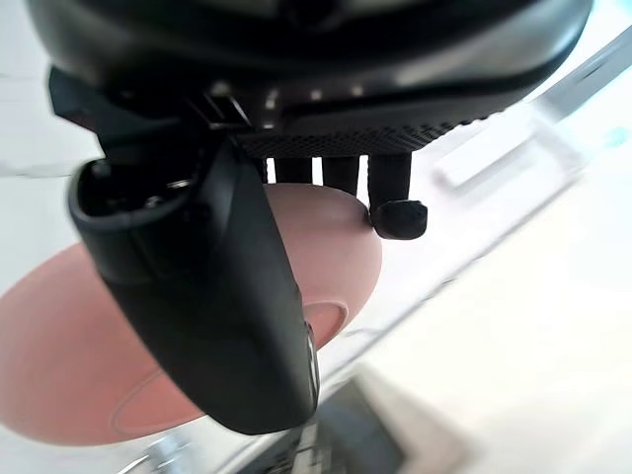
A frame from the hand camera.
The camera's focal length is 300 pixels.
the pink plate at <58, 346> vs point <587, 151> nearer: The pink plate at <58, 346>.
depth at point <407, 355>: 45.4 centimeters.
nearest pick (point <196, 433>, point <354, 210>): Point <354, 210>.
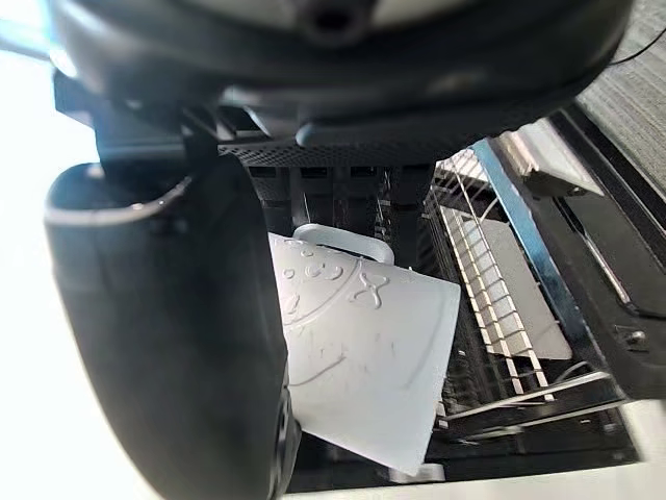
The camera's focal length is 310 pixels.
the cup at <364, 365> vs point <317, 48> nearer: Point <317, 48>.
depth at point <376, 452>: 8.2 centimeters.
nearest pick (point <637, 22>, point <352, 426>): Point <352, 426>.
